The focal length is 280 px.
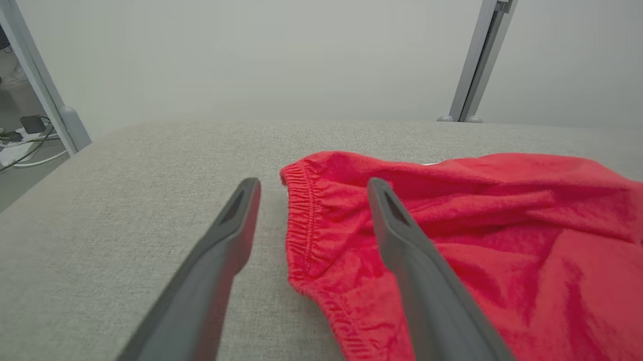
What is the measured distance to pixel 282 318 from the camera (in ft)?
0.564

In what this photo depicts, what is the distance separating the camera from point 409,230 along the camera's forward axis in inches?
3.14

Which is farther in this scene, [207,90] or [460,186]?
[207,90]

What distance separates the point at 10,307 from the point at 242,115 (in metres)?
0.590

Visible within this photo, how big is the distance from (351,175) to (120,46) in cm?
70.5

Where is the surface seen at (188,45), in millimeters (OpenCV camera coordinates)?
(-297, -302, 611)

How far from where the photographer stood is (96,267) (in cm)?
20.2

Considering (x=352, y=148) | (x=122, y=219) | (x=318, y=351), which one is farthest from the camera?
(x=352, y=148)

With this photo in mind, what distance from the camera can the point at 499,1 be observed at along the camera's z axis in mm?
531

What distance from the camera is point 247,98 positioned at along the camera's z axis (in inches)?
26.91

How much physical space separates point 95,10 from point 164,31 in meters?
0.152

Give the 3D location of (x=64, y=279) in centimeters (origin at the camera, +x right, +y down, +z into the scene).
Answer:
(-18.2, 7.0, 19.5)

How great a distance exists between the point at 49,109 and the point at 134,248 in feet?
2.944

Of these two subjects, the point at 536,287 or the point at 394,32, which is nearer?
the point at 536,287

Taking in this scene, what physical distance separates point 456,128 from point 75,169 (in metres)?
0.470

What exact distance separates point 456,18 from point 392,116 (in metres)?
0.243

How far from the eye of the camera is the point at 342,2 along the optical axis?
0.540 m

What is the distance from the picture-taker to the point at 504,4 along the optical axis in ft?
1.742

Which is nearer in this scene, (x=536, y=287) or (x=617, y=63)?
(x=536, y=287)

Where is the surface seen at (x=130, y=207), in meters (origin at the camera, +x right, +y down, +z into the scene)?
(-0.171, 0.024, 0.251)

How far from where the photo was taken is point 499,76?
0.617 m

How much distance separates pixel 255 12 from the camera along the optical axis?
1.840 feet

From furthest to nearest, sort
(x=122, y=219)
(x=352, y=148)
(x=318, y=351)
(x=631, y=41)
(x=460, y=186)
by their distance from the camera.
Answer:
(x=631, y=41)
(x=352, y=148)
(x=122, y=219)
(x=460, y=186)
(x=318, y=351)
